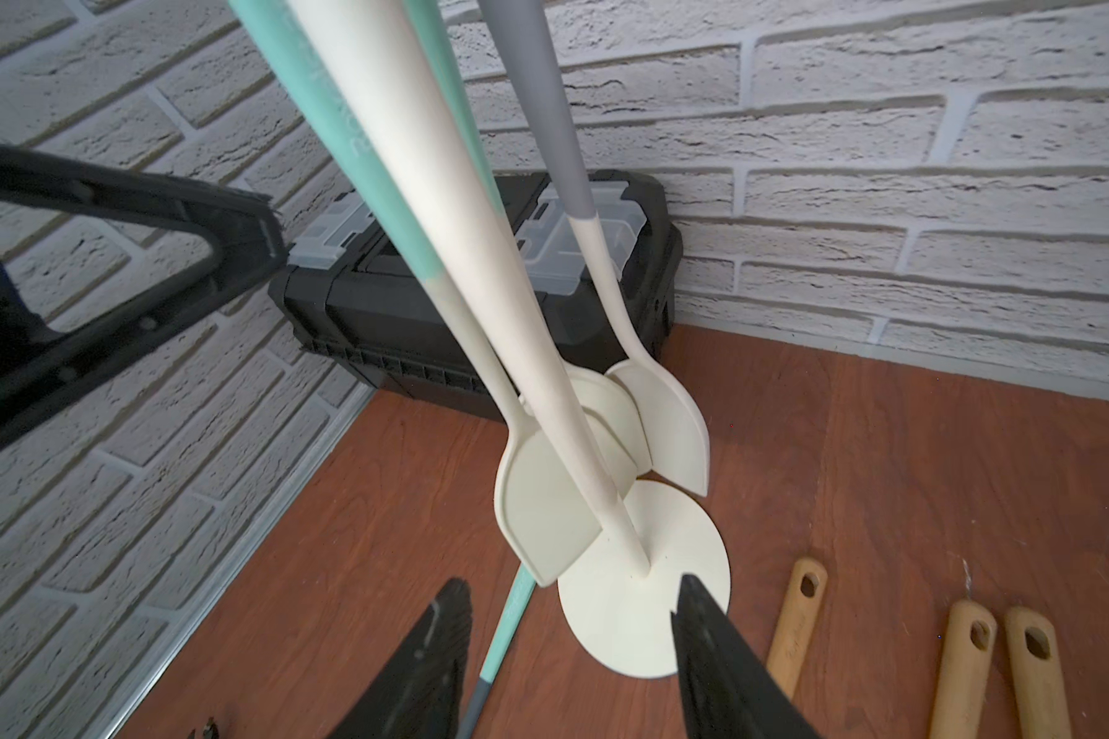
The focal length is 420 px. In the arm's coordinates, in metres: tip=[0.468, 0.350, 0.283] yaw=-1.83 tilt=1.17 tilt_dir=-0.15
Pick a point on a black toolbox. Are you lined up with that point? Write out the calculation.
Black toolbox: pixel (361, 313)
Spot straight below the gripper: (667, 697)
Offset right in the picture: about -0.241 m
Offset up in the picture: about 0.264 m
Picture right, in the arm's axes = (cos(yaw), sin(yaw)) = (cos(-1.83), sin(-1.83)) = (-0.256, -0.967)
Picture up, in the arm's axes = (-sin(yaw), cos(yaw)) = (0.967, -0.256)
Move = offset right * picture right + offset up * picture up = -0.241 * (-0.256, -0.967) + 0.264 * (0.967, -0.256) = (0.317, 0.165) m
Goal = tip + move = (0.468, 0.350) + (0.317, 0.165) = (0.785, 0.515) m
Length of the move = sqrt(0.317^2 + 0.165^2) = 0.357 m
Lined up (within 0.02 m)? 0.357 >= 0.02, so no
